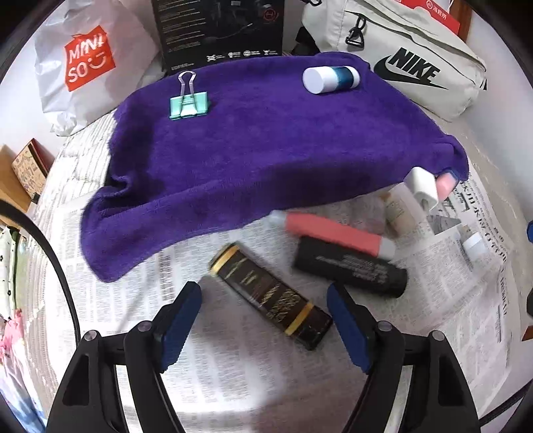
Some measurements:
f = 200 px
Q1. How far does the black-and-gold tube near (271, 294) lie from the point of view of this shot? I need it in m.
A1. 0.107m

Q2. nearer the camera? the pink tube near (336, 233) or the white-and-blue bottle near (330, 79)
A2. the pink tube

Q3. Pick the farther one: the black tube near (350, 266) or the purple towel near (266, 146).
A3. the purple towel

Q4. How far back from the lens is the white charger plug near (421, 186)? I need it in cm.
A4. 12.3cm

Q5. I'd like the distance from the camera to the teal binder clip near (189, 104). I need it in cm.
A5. 17.8cm

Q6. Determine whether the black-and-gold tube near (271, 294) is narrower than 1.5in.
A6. yep

